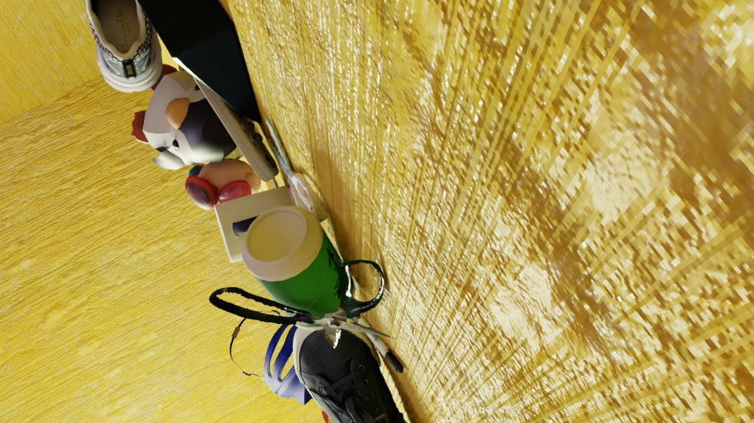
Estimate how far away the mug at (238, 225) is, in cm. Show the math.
Edges: (218, 225), (295, 203)
Physical size across the line of sight ≈ 10.2 cm
Size in the image = sqrt((295 - 218)^2 + (225 - 203)^2) = 80 px
Focal length ≈ 710 px
Distance from the camera = focal length * physical size / size in the image = 710 * 10.2 / 80 = 90.5 cm
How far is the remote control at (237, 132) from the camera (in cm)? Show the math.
Edges: (201, 80), (266, 181)
Physical size across the line of sight ≈ 14.4 cm
Size in the image = sqrt((266 - 201)^2 + (181 - 80)^2) = 120 px
Distance from the camera = focal length * physical size / size in the image = 710 * 14.4 / 120 = 85.2 cm
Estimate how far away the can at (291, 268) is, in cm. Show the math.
Edges: (292, 204), (292, 308)
Physical size across the line of sight ≈ 11.1 cm
Size in the image = 308 - 204 = 104 px
Distance from the camera = focal length * physical size / size in the image = 710 * 11.1 / 104 = 75.8 cm
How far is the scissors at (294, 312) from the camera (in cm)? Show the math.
Edges: (209, 298), (381, 298)
Physical size across the line of sight ≈ 17.2 cm
Size in the image = 381 - 209 = 172 px
Distance from the camera = focal length * physical size / size in the image = 710 * 17.2 / 172 = 71.0 cm
